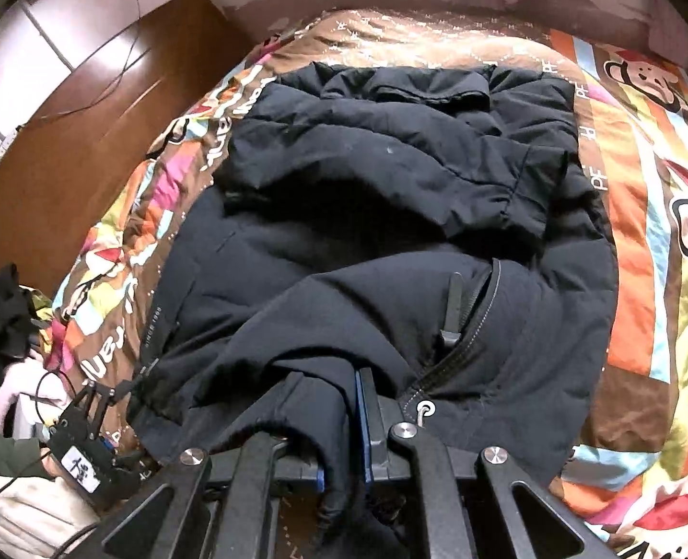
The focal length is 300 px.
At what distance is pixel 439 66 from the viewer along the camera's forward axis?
0.405 metres

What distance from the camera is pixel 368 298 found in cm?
14.8

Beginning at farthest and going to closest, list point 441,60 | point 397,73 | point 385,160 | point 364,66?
point 364,66
point 441,60
point 397,73
point 385,160

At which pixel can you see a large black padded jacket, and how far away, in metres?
[394, 215], 0.266 metres

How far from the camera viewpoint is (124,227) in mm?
592

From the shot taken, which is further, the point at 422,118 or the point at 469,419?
the point at 422,118

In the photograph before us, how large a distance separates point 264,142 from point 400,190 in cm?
22.1

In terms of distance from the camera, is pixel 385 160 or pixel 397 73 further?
pixel 397 73

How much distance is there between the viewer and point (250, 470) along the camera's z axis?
0.058 metres

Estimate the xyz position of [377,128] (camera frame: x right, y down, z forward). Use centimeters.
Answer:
(3.7, -16.8, 29.6)

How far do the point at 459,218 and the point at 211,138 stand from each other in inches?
24.65

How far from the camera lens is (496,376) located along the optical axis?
0.157 metres

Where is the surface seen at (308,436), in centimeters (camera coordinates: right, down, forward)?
(-1.0, 4.3, 7.3)

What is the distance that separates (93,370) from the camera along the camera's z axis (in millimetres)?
381

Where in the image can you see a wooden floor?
(83, 133)

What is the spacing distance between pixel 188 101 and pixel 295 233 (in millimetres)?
1016

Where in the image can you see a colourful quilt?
(658, 252)

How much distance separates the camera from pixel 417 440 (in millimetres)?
69

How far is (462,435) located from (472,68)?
0.531 meters

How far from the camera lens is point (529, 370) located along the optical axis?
0.157 m
